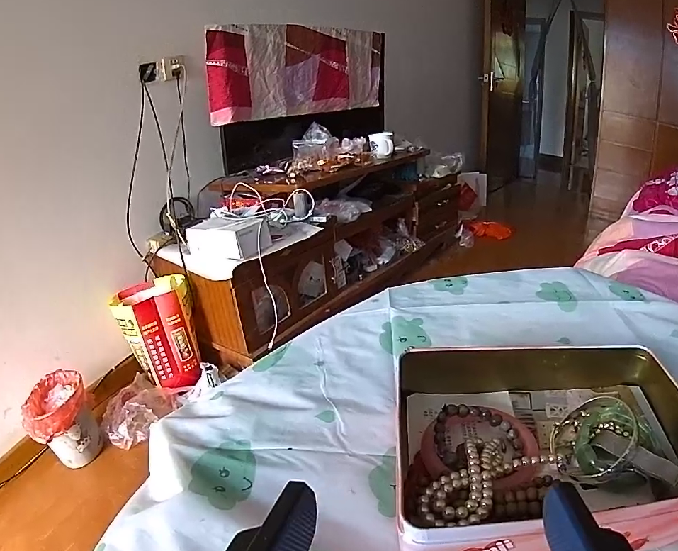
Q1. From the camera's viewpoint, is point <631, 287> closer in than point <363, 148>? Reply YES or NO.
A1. YES

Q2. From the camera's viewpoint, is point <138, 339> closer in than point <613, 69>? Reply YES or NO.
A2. YES

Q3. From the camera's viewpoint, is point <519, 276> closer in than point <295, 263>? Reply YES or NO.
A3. YES

